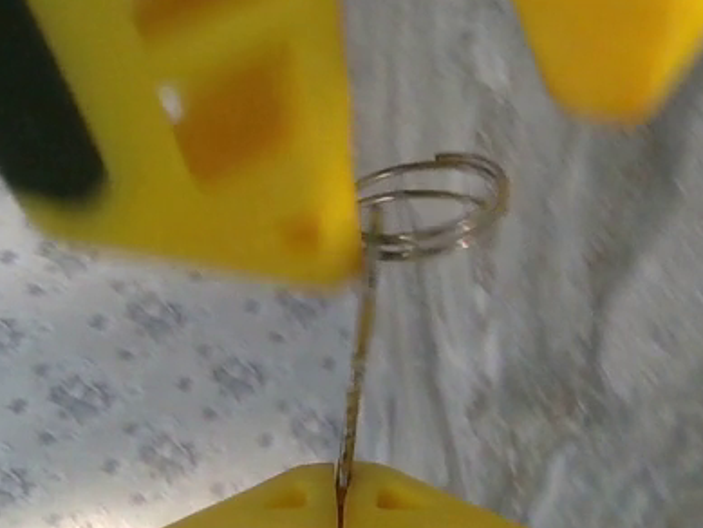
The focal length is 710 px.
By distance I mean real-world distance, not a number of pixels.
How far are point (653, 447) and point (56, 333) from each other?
1.445 ft

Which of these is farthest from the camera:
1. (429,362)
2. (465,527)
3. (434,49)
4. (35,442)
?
(35,442)

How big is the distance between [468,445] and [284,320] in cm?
22.5

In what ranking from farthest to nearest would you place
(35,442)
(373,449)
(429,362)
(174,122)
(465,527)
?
(373,449) → (35,442) → (429,362) → (465,527) → (174,122)

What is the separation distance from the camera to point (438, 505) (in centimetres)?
8.0

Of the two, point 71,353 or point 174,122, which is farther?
point 71,353

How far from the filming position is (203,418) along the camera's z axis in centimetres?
59.6

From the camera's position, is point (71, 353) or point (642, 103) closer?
point (642, 103)

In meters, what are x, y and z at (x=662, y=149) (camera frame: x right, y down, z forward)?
(0.131, -0.049, 0.301)

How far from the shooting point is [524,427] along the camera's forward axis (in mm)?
407

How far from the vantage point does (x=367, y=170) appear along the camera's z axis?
0.567 m

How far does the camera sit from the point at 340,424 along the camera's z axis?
640mm

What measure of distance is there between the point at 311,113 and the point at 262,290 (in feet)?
1.891

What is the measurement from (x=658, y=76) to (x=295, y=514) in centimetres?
6.7

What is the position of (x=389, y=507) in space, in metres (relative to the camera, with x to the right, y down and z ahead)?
(0.004, 0.028, 0.082)

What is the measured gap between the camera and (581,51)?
0.094 metres

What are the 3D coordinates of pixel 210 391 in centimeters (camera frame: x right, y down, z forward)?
(-12.0, 10.8, 60.0)

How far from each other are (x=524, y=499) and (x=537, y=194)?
6.90 inches

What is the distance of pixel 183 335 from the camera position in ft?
1.954

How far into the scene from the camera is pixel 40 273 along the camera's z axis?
0.558 meters

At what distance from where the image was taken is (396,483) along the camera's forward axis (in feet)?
0.280

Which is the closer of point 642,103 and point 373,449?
point 642,103

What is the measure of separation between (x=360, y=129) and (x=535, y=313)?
0.817ft
